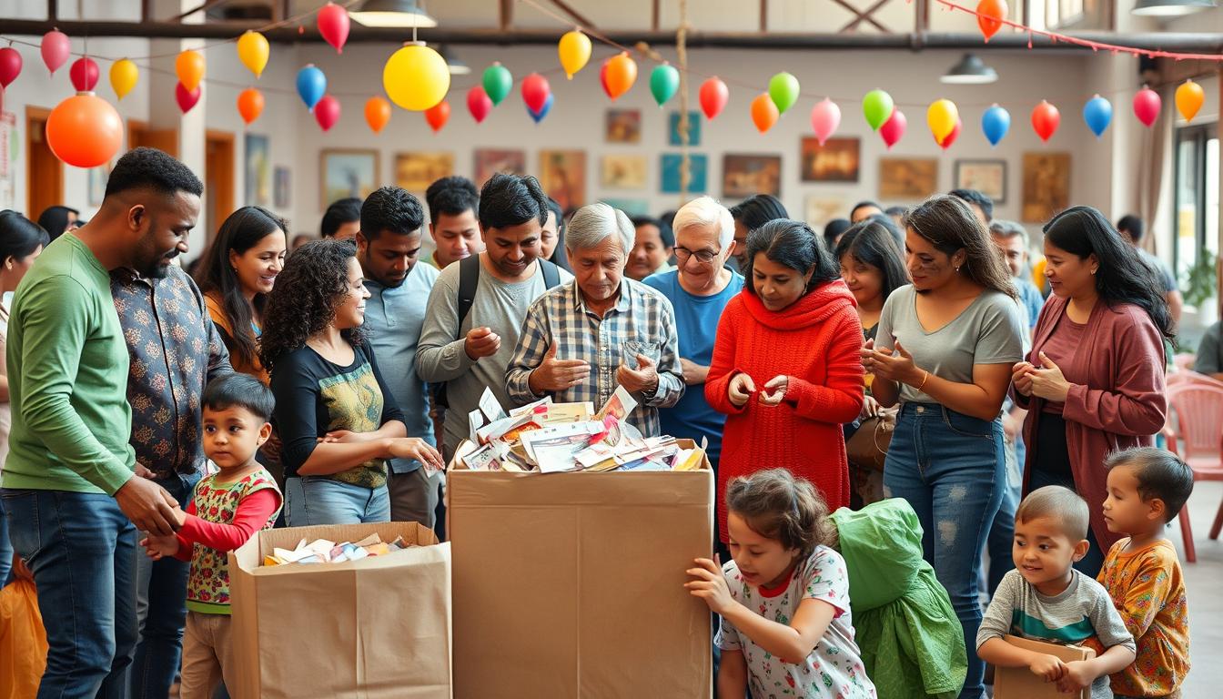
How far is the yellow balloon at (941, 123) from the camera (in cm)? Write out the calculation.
Opposite edges: (943, 98), (943, 142)
Physical size ≈ 26.9 cm
Size in the image = 142 - 98 = 44 px
Focal length ≈ 1220 px
Distance from the camera = focal length · physical size / size in the image = 1220 · 26.9 / 44 = 745.9 cm
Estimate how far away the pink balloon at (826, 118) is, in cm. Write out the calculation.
Opposite edges: (824, 98), (824, 145)
Physical size ≈ 30.5 cm
Size in the image = 145 - 98 = 47 px
Distance from the camera = focal length · physical size / size in the image = 1220 · 30.5 / 47 = 791.7 cm
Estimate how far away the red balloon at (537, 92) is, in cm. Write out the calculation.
Opposite edges: (536, 73), (536, 111)
Physical size ≈ 26.9 cm
Size in the image = 111 - 73 = 38 px
Distance from the camera = focal length · physical size / size in the image = 1220 · 26.9 / 38 = 863.6 cm
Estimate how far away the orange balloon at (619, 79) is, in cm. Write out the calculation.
Opposite edges: (618, 53), (618, 98)
Physical size ≈ 27.7 cm
Size in the image = 98 - 53 = 45 px
Distance from the camera = focal length · physical size / size in the image = 1220 · 27.7 / 45 = 751.0 cm
